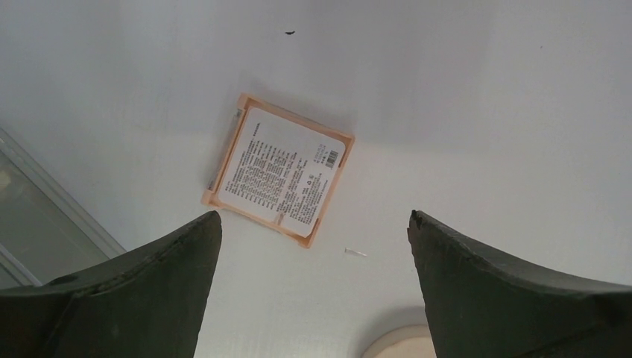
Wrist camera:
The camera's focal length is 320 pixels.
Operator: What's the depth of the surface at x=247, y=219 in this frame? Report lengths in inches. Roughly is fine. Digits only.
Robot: 8
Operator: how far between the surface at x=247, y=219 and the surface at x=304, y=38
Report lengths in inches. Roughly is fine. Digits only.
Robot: 4
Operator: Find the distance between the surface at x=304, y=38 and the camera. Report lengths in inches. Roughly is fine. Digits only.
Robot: 7
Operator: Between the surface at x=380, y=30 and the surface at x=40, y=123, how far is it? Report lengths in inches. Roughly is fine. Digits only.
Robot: 8
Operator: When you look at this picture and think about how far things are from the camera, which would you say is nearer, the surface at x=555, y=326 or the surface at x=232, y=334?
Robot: surface at x=555, y=326
